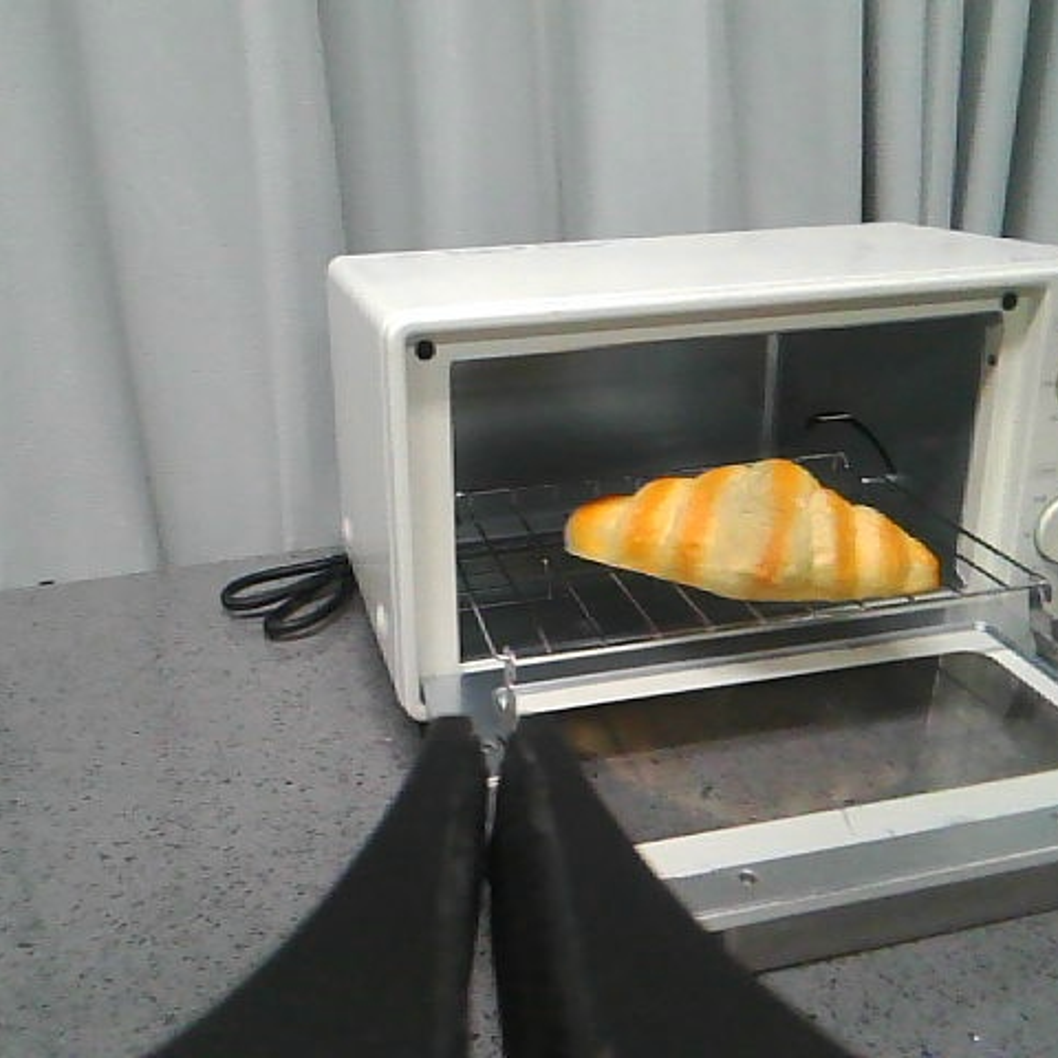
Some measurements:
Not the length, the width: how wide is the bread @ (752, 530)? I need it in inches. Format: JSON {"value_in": 2.4}
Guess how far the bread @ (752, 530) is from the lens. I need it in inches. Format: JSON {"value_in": 17.5}
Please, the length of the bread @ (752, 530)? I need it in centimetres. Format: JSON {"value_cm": 14.3}
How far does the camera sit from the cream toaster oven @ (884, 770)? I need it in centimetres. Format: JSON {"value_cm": 46.1}
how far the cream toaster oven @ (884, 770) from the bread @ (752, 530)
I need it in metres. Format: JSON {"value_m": 0.120}
